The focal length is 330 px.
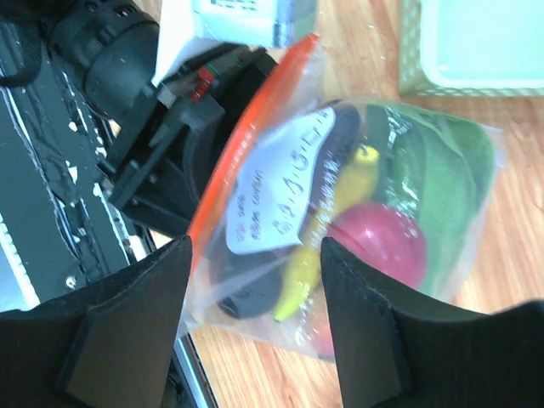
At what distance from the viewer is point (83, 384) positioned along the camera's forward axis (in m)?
0.07

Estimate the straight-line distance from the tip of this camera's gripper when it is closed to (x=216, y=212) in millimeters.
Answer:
25

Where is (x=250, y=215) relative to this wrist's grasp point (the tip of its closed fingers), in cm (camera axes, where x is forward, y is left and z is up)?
(2.9, 0.4, 1.2)

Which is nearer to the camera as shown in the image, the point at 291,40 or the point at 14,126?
the point at 291,40

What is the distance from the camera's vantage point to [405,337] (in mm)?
61

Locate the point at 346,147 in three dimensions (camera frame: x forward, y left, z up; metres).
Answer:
(0.191, -0.044, 0.031)

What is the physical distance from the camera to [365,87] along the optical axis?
0.988 ft

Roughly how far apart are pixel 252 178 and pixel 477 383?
13.5 centimetres

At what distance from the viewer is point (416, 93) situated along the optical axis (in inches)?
11.19

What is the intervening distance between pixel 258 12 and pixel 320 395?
1.140ft

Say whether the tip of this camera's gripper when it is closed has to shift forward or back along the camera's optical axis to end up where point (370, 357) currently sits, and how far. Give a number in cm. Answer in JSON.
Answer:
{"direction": "back", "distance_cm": 6.7}

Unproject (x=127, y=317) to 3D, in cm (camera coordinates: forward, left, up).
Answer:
(8.4, 3.6, -3.0)

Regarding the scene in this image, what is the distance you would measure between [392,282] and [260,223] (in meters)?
0.10

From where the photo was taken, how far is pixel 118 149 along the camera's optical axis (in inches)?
7.20

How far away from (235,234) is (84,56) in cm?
12.3

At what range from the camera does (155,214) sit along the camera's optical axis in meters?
0.22

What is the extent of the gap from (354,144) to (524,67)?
225 millimetres

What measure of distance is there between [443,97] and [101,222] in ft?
1.12

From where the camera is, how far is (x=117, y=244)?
319mm

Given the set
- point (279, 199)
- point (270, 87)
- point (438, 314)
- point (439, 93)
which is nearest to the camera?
point (438, 314)

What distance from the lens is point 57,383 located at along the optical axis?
6.1 centimetres

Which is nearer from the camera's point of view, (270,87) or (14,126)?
(270,87)

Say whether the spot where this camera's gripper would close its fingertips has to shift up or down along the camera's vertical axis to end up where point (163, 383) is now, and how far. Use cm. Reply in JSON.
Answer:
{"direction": "down", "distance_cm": 4.4}

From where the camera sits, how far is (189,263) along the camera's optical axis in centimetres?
14.7

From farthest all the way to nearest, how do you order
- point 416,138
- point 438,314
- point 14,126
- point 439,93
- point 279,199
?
point 14,126
point 439,93
point 416,138
point 279,199
point 438,314

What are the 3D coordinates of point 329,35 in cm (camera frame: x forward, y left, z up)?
(29.6, -5.4, 15.0)

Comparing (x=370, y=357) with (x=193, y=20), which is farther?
(x=193, y=20)
